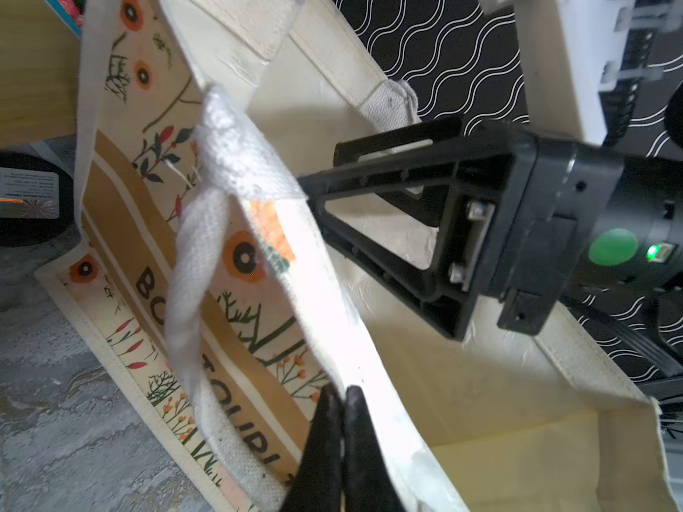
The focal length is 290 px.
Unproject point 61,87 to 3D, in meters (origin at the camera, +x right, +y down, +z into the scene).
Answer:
(-0.168, -0.095, 0.169)

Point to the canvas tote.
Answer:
[453, 399]

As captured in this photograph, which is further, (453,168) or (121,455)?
(121,455)

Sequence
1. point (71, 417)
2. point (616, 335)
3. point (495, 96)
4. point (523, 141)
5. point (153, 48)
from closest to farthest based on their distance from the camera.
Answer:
1. point (523, 141)
2. point (153, 48)
3. point (71, 417)
4. point (495, 96)
5. point (616, 335)

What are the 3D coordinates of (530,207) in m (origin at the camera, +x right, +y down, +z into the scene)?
(0.056, -0.014, 0.083)

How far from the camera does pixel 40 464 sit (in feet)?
0.710

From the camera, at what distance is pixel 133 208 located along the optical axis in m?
0.175

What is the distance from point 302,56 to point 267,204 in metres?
0.147

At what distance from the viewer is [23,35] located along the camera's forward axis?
16.8cm

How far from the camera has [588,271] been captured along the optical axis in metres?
0.117

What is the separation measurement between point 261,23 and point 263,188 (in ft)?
0.318

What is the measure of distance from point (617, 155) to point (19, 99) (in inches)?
10.60

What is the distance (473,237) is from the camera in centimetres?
9.3

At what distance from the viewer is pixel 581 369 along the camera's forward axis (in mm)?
199

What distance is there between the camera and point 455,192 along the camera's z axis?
90 mm

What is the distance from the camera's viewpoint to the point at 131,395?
0.259 metres

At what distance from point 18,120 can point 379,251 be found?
0.198 metres

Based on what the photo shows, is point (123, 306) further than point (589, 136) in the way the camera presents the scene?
Yes
